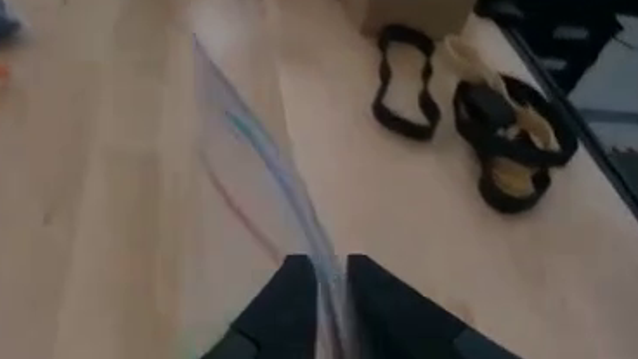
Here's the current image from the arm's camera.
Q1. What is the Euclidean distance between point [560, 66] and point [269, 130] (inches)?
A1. 19.6

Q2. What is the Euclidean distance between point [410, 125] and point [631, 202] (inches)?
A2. 6.9

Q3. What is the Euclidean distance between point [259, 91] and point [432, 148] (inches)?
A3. 5.4

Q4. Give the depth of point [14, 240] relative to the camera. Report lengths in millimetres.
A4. 281

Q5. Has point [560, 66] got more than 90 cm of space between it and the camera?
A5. nope

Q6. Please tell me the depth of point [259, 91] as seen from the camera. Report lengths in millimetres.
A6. 423

